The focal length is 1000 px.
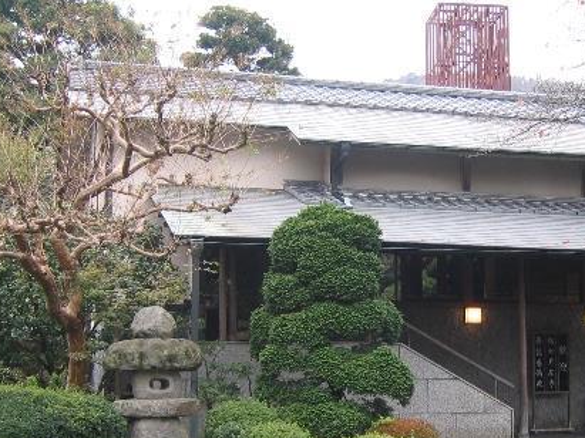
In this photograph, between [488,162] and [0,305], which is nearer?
[0,305]

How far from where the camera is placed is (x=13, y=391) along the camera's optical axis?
1094 centimetres

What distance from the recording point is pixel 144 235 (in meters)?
14.0

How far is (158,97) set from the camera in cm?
1198

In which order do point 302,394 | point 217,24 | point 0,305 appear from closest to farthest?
1. point 302,394
2. point 0,305
3. point 217,24

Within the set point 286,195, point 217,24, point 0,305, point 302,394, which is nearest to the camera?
point 302,394

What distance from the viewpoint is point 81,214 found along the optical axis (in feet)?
41.7

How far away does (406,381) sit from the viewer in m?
11.4

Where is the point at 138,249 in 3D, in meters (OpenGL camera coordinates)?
(-1.80, -0.37, -12.05)

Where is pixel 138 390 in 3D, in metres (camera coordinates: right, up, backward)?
(-1.75, -1.96, -11.58)

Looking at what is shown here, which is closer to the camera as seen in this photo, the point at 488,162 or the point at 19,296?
the point at 19,296

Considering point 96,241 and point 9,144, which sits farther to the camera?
point 9,144

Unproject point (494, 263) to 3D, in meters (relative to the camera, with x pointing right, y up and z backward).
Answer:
(3.31, -0.73, -16.23)

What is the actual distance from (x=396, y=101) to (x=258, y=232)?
6832 millimetres

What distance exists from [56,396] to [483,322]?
7.56 m

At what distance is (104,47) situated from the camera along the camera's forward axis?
17.2 m

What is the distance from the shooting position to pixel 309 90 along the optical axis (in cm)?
1944

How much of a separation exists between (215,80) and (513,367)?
669 centimetres

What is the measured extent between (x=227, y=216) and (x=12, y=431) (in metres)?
4.63

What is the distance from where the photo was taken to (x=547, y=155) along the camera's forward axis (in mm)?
16430

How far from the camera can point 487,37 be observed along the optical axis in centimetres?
2180

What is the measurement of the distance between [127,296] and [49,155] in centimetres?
243

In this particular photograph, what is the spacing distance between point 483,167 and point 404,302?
2918mm
